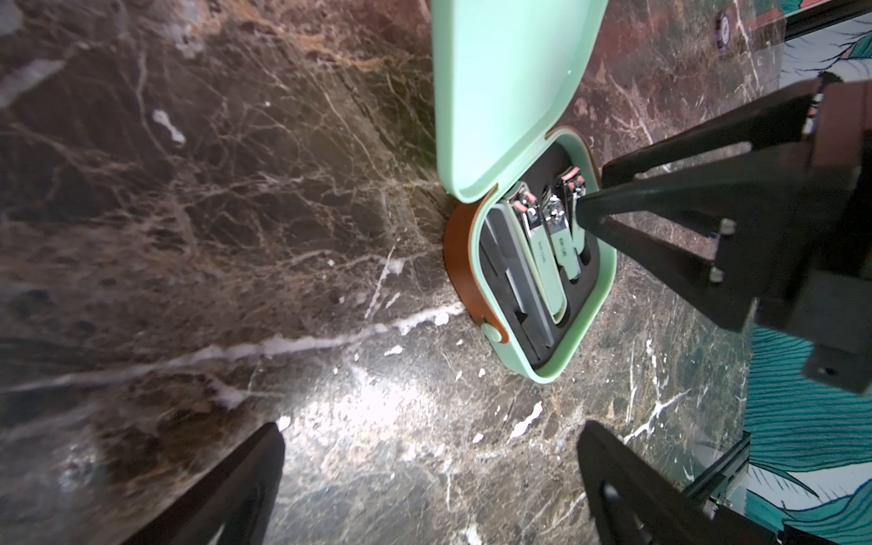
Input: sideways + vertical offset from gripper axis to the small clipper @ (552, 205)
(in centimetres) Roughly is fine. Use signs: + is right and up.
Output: (7, 4)
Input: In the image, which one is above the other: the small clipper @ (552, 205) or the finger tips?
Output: the small clipper @ (552, 205)
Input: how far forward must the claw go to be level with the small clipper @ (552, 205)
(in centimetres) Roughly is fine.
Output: 10
